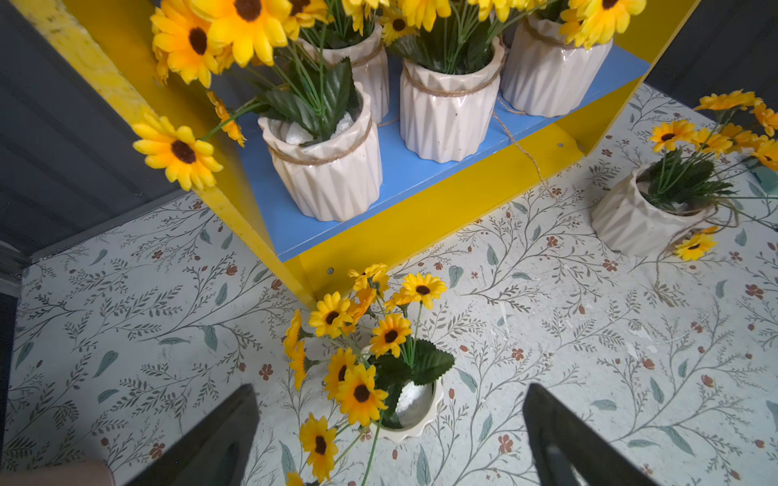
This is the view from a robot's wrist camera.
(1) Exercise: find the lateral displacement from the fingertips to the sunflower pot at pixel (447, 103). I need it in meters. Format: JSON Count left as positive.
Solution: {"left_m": -0.048}
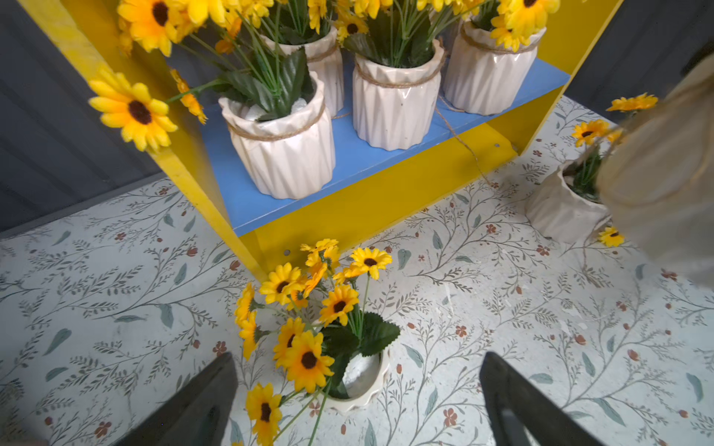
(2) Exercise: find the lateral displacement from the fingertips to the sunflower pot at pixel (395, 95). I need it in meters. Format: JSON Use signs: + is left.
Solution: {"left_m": -0.036}
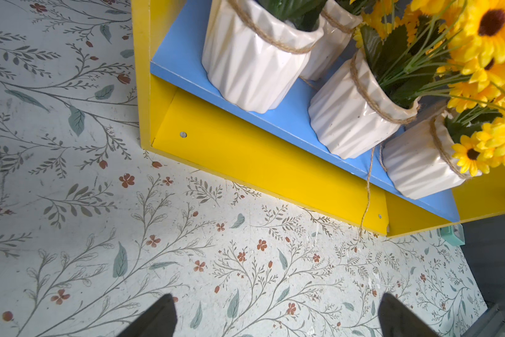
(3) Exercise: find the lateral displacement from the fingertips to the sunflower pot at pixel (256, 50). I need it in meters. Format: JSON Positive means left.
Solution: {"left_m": 0.016}
